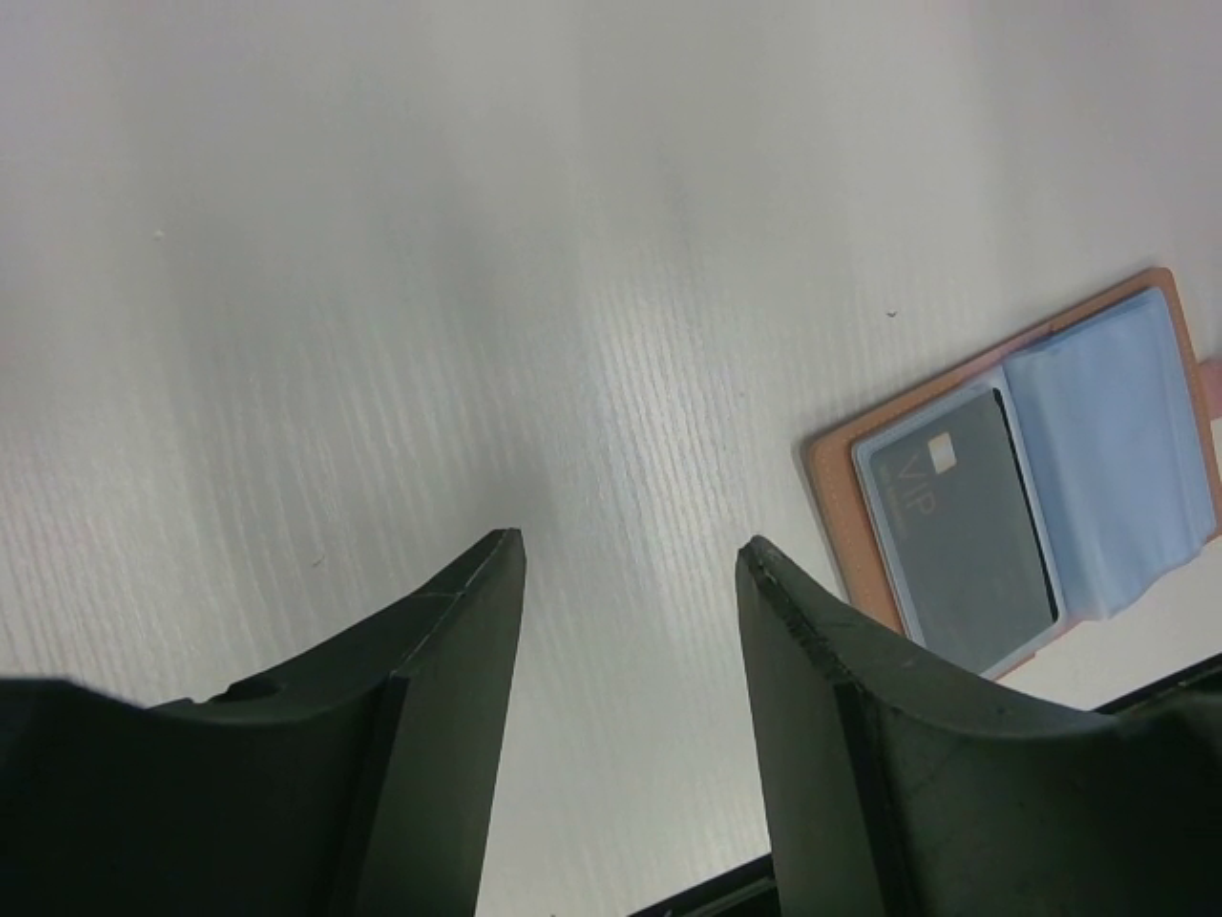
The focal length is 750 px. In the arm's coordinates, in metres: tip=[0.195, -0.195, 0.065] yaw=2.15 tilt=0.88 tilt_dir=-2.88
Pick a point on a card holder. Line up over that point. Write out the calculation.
Card holder: at (1117, 457)
Going straight down, the gripper lands at: (559, 522)
Gap right in the picture ~ 0.192 m
Gap up in the picture ~ 0.013 m
Picture right, in the arm's axes = (cos(yaw), sin(yaw)) = (cos(2.15), sin(2.15)) = (-0.547, 0.837)
Picture up, in the arm's axes = (-sin(yaw), cos(yaw)) = (-0.837, -0.547)
Move = gap right * picture right + gap up * picture up = 0.192 * (-0.547, 0.837) + 0.013 * (-0.837, -0.547) = (-0.116, 0.154) m
Target = tip + move = (0.195, -0.195) + (-0.116, 0.154) = (0.079, -0.041) m
Length of the move = sqrt((-0.116)**2 + 0.154**2) = 0.193 m
Lined up already (within 0.02 m)? 0.193 >= 0.02, so no
